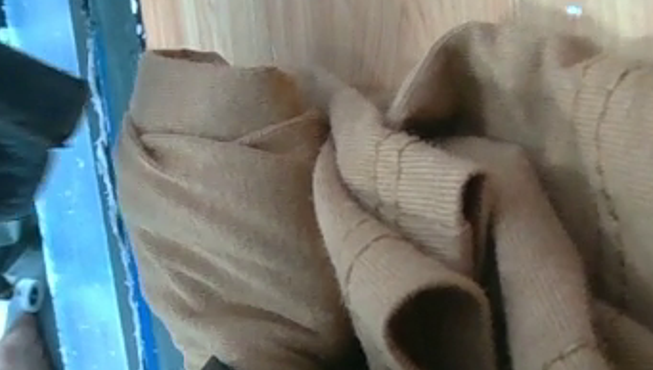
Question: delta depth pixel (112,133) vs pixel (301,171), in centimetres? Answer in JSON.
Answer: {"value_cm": 22.5}

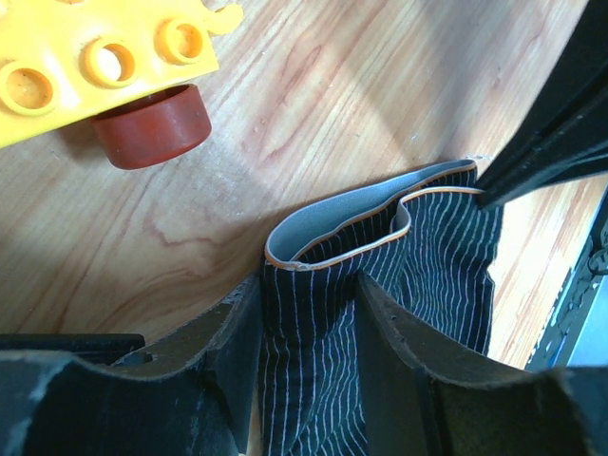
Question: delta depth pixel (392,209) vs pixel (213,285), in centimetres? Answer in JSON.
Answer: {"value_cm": 4.0}

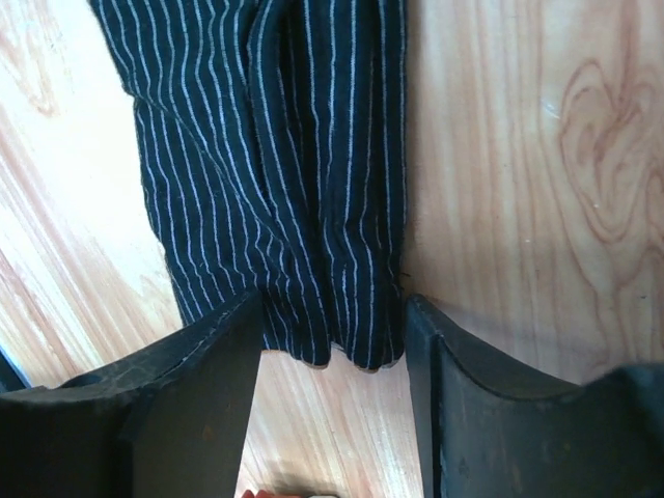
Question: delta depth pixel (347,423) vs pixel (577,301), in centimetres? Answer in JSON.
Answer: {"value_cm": 7.2}

